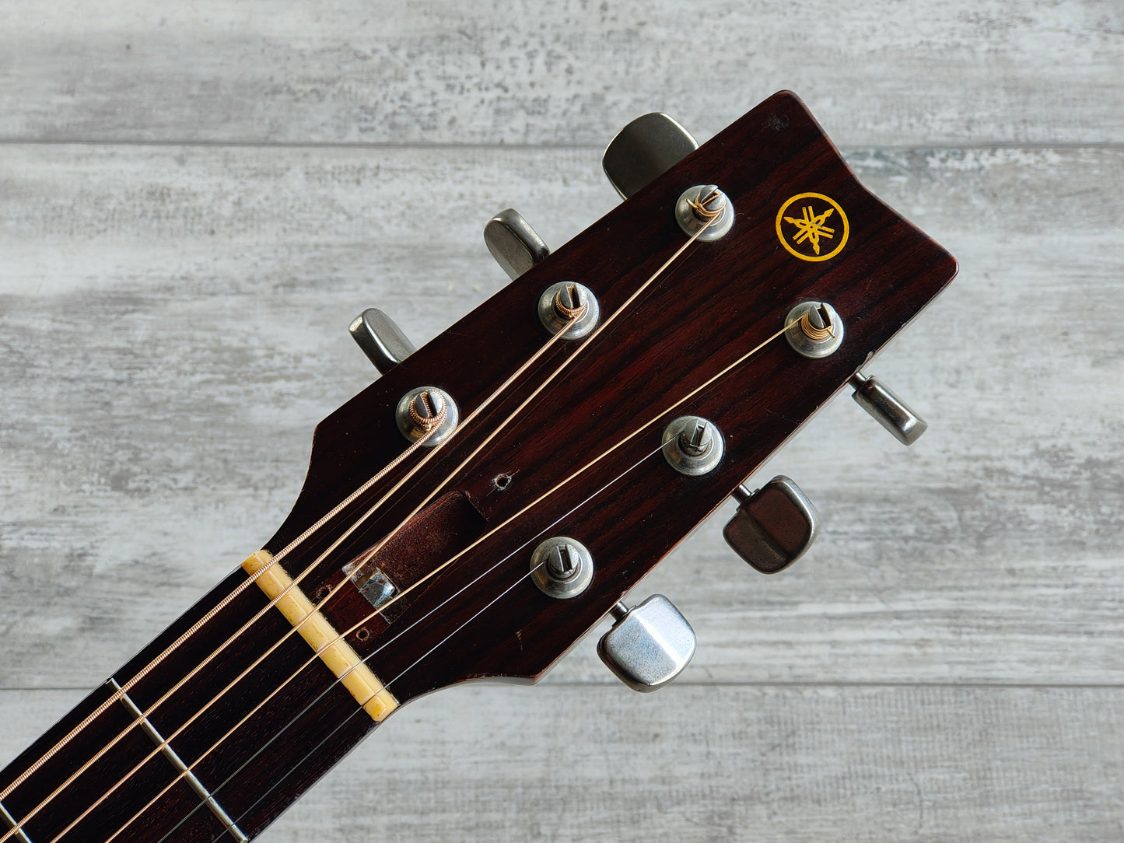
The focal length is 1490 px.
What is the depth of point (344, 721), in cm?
29.0
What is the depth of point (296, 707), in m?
0.29
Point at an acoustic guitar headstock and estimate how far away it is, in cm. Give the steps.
Position in the image: (609, 407)
Edge pixels: (345, 631), (863, 188)
Size in the image = √((863 − 345)² + (631 − 188)²) = 682 px
Real size ≈ 13.8 cm
Distance from the camera = focal length × real size ÷ size in the image = 1490 × 13.8 ÷ 682 = 30.1 cm
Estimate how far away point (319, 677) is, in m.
0.29
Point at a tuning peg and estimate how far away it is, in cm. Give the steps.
Position in the image: (772, 525)
Edge pixels: (744, 559), (800, 490)
Size in the image = √((800 − 744)² + (559 − 490)²) = 89 px
Real size ≈ 1.8 cm
Distance from the camera = focal length × real size ÷ size in the image = 1490 × 1.8 ÷ 89 = 30.1 cm
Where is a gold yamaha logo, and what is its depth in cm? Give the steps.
Position in the image: (812, 226)
Edge pixels: (777, 211), (845, 241)
Size in the image = √((845 − 777)² + (241 − 211)²) = 74 px
Real size ≈ 1.5 cm
Distance from the camera = focal length × real size ÷ size in the image = 1490 × 1.5 ÷ 74 = 30.2 cm
